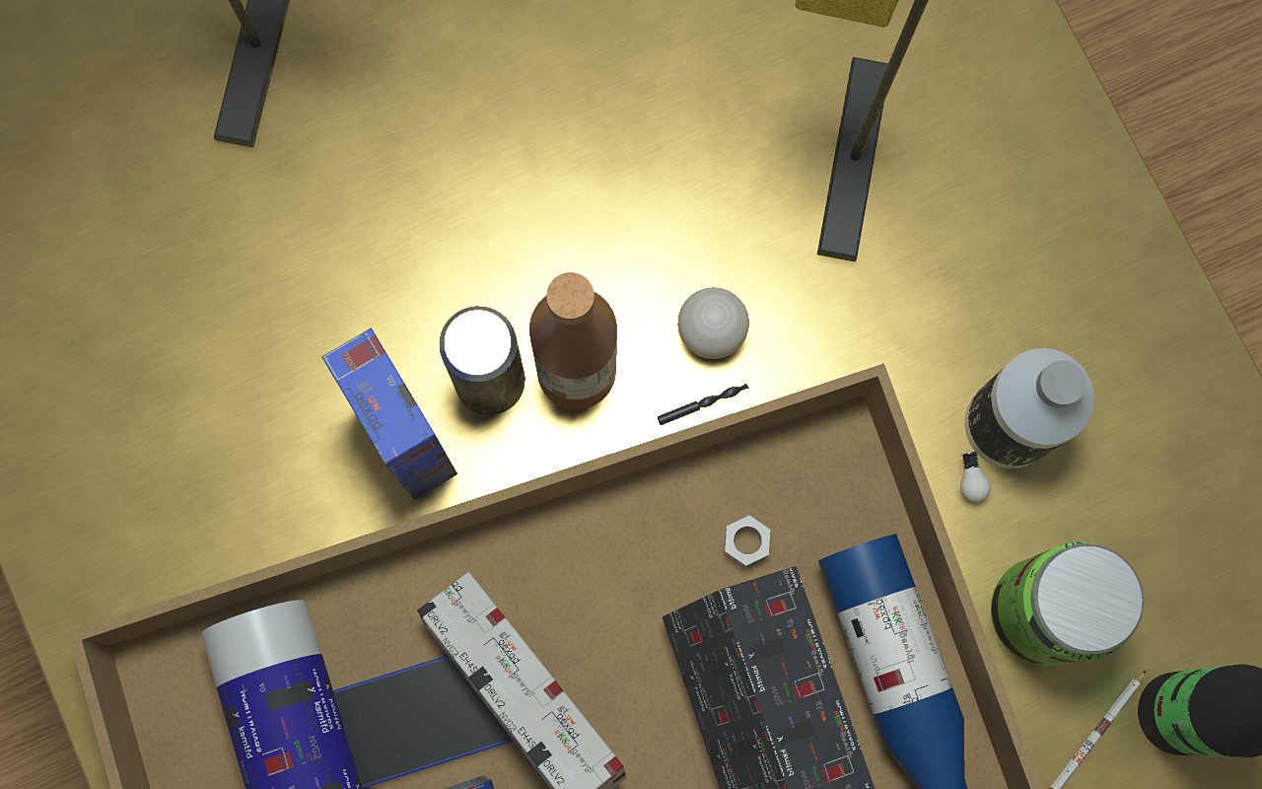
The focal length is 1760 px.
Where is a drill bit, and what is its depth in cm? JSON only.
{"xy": [699, 404], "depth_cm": 132.2}
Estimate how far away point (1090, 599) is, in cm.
117.5
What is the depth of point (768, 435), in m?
1.321
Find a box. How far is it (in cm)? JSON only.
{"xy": [520, 689], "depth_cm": 122.4}
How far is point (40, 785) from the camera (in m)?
1.934
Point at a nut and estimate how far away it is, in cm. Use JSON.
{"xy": [756, 529], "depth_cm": 129.1}
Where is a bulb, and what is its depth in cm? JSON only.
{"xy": [973, 479], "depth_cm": 129.9}
